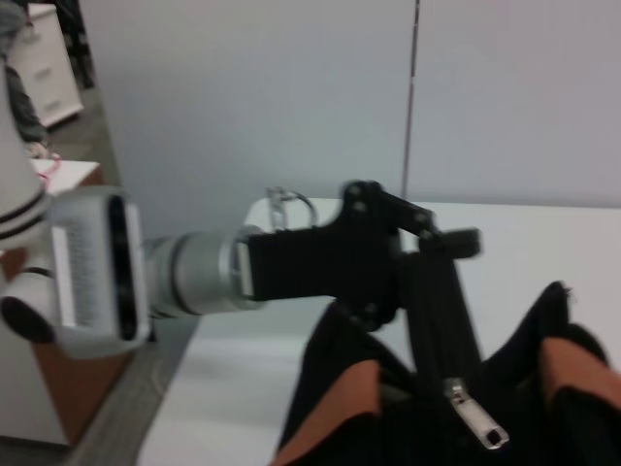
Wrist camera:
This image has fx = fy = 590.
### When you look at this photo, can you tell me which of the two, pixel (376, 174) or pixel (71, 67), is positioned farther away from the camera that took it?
That would be pixel (71, 67).

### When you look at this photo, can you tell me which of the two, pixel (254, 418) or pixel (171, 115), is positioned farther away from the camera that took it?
That would be pixel (171, 115).

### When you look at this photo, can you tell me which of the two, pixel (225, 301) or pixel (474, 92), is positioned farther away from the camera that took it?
That would be pixel (474, 92).

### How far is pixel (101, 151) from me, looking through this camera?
Pixel (101, 151) sits about 256.3 cm away.

